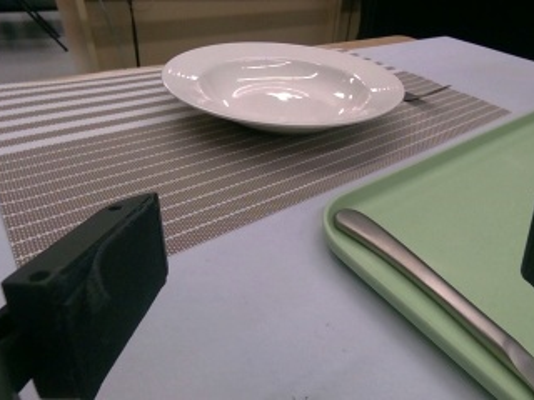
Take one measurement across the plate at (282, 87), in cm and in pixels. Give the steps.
Physical span ≈ 19.9 cm
Edge pixels: (162, 78), (401, 98)
Span in pixels = √((401 - 162)² + (98 - 78)²) = 240 px
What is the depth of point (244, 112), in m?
0.32
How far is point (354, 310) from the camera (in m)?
0.17
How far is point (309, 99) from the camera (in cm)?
36.1
